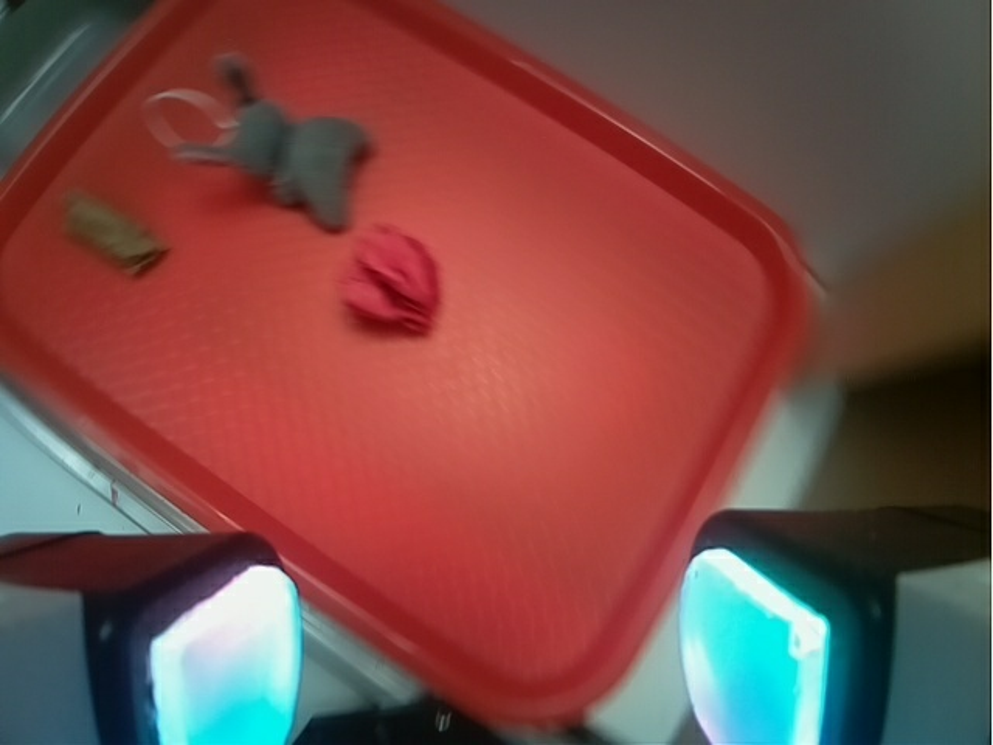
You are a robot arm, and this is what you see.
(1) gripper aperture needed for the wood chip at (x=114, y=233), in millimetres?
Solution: About 25mm across.
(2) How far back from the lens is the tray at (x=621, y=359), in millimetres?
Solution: Roughly 289mm.
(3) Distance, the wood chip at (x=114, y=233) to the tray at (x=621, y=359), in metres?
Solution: Roughly 0.298m in a straight line.
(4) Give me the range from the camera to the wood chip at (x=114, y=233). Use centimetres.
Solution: It's 27.9cm away.
